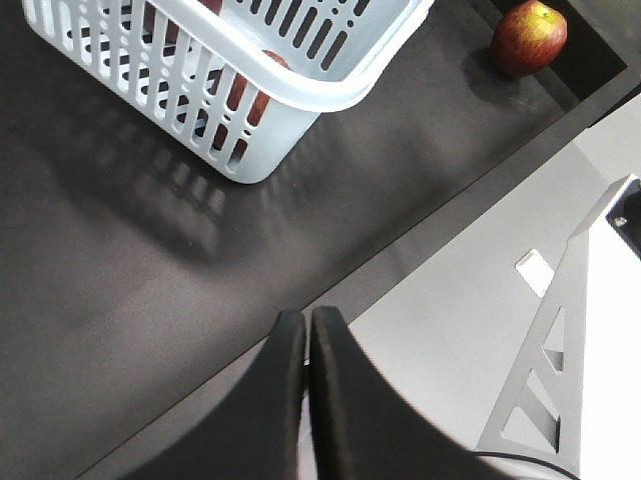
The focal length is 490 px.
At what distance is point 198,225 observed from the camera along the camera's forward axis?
368mm

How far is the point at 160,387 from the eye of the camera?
12.13 inches

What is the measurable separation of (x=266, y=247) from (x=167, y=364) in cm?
11.2

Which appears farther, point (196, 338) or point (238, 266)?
point (238, 266)

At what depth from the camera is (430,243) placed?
0.36 meters

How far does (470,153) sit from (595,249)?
162 millimetres

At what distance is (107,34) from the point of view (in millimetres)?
324

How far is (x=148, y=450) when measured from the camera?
0.814 ft

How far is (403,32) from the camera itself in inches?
12.80

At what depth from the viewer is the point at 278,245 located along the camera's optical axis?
387 millimetres

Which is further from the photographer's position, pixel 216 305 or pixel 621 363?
pixel 621 363

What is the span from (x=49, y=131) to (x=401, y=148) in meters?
0.31

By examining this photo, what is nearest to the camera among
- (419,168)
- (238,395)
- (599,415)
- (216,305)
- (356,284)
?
(238,395)

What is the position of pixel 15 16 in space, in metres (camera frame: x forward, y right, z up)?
(0.387, -0.228, 0.158)

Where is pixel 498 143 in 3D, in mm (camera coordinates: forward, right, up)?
(552, 208, 84)

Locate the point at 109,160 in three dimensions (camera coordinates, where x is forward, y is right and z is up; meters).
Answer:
(0.363, -0.146, 0.043)

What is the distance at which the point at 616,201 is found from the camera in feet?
1.41

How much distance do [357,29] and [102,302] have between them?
293mm

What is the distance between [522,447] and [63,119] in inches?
18.56

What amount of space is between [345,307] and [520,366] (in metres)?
0.25

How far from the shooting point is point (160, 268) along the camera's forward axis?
1.122 feet

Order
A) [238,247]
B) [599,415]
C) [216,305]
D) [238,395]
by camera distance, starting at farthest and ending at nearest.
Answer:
[599,415] > [238,247] > [216,305] > [238,395]
